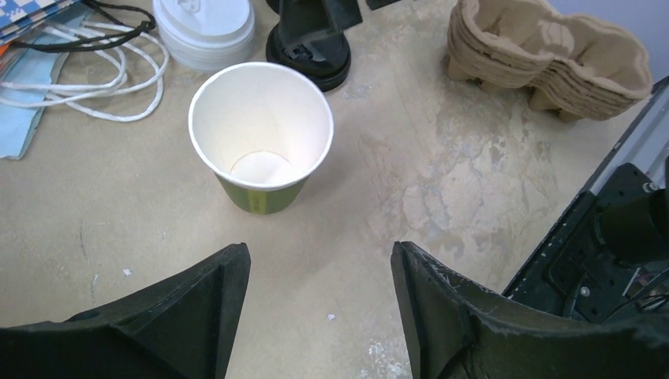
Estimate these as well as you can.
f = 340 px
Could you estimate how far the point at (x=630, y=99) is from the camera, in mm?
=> It's roughly 337 millimeters from the lens.
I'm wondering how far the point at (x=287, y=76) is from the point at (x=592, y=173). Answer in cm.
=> About 38 centimeters, straight-line.
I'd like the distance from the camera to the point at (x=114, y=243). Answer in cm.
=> Looks like 27 centimeters.
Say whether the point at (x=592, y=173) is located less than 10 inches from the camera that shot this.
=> no
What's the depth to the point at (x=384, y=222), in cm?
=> Around 32 centimeters.
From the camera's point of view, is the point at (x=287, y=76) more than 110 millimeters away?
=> yes
